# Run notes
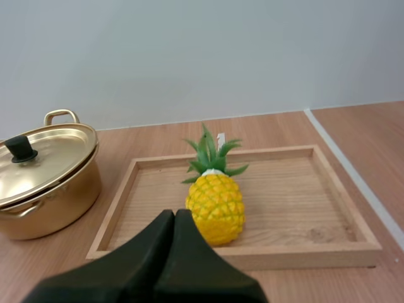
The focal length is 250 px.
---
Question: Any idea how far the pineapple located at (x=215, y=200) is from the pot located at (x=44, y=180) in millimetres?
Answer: ~185 mm

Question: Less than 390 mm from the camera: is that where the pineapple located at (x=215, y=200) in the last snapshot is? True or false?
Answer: True

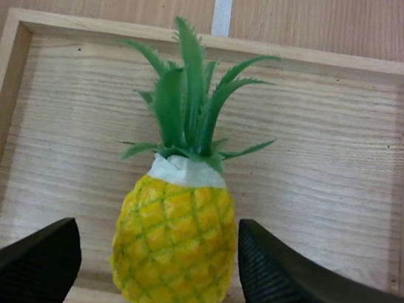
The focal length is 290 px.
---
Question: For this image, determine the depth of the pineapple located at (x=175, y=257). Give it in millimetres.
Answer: ~113 mm

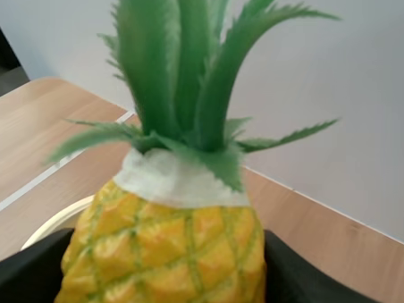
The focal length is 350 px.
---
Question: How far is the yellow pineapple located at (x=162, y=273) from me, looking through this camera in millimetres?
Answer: ~79 mm

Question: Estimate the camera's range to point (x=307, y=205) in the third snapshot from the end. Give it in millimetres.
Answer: ~266 mm

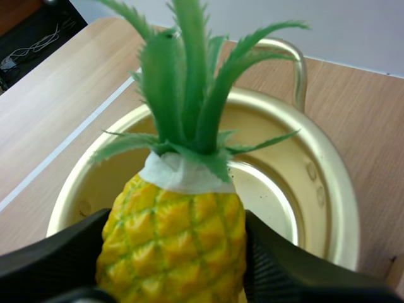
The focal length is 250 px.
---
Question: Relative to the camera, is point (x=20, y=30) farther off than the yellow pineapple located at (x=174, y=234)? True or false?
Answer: True

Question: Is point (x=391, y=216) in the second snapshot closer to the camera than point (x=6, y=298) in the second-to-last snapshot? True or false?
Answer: False

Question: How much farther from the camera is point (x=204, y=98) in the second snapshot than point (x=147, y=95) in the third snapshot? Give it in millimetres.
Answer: 41 mm

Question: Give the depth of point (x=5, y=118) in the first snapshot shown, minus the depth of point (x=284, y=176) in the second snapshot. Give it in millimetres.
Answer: 313 mm

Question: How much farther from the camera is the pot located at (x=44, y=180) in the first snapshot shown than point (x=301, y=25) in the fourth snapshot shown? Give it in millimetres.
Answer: 35 mm

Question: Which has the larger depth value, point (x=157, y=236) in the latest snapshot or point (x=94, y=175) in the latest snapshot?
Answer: Point (x=94, y=175) in the latest snapshot

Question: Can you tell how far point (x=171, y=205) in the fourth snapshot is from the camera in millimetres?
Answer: ~82 mm

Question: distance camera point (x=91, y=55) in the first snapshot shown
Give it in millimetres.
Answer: ~411 mm

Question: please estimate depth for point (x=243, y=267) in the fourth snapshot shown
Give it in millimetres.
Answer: ~94 mm

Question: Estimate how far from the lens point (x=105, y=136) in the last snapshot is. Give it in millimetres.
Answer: ~168 mm

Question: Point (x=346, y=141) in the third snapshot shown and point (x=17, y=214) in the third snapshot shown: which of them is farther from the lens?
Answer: Point (x=17, y=214) in the third snapshot shown

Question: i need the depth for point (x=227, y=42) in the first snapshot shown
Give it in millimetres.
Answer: ~396 mm

